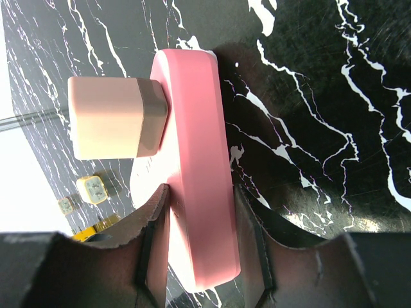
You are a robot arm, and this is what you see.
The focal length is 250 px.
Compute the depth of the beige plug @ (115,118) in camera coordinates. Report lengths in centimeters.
11.8 centimetres

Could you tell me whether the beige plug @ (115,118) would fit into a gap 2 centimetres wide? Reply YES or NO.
NO

